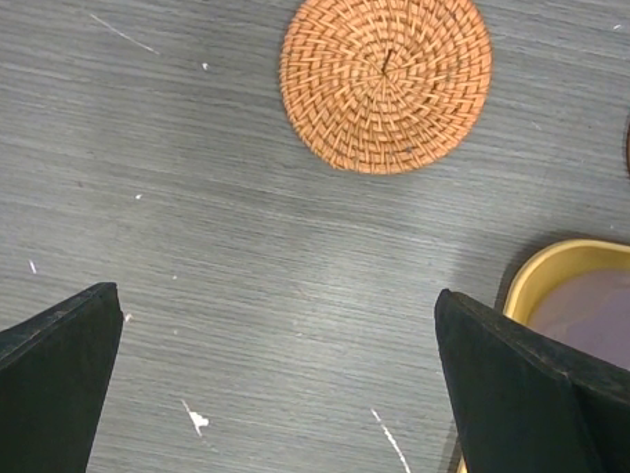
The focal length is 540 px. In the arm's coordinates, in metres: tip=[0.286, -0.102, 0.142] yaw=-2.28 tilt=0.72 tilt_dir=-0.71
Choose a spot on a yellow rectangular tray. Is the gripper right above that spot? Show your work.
Yellow rectangular tray: pixel (568, 259)
Where the gripper would land: (279, 229)
Error right in the image ≈ 0.142 m
Error up in the image ≈ -0.011 m
Image right, in the arm's axes = (cos(yaw), sin(yaw)) = (cos(-2.28), sin(-2.28)) = (-0.651, -0.759)
Image up, in the arm's axes = (-sin(yaw), cos(yaw)) = (0.759, -0.651)
Move = error right × image right + error up × image up = 0.142 × (-0.651, -0.759) + (-0.011) × (0.759, -0.651) = (-0.101, -0.101) m
New position = tip + move = (0.286, -0.102) + (-0.101, -0.101) = (0.185, -0.203) m
Length of the move = √((-0.101)² + (-0.101)²) = 0.143 m
Lined up (within 0.02 m)? 0.143 ≥ 0.02, so no
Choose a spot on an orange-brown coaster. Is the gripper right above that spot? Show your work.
Orange-brown coaster: pixel (387, 56)
Where the gripper would land: (279, 229)
Error right in the image ≈ 0.050 m
Error up in the image ≈ 0.084 m
Image right, in the arm's axes = (cos(yaw), sin(yaw)) = (cos(-2.28), sin(-2.28)) = (-0.651, -0.759)
Image up, in the arm's axes = (-sin(yaw), cos(yaw)) = (0.759, -0.651)
Move = error right × image right + error up × image up = 0.050 × (-0.651, -0.759) + 0.084 × (0.759, -0.651) = (0.031, -0.093) m
New position = tip + move = (0.286, -0.102) + (0.031, -0.093) = (0.317, -0.195) m
Length of the move = √(0.031² + (-0.093)²) = 0.098 m
Lined up (within 0.02 m)? 0.098 ≥ 0.02, so no
